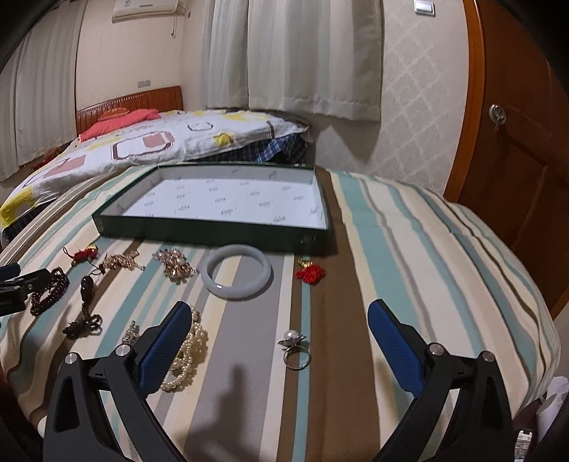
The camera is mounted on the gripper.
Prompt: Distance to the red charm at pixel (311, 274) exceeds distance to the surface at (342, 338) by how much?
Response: 0.050m

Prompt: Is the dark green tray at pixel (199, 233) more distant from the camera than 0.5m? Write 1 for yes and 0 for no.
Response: 0

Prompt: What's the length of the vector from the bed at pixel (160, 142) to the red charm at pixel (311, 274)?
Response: 0.821m

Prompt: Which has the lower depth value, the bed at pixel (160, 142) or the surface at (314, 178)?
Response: The surface at (314, 178)

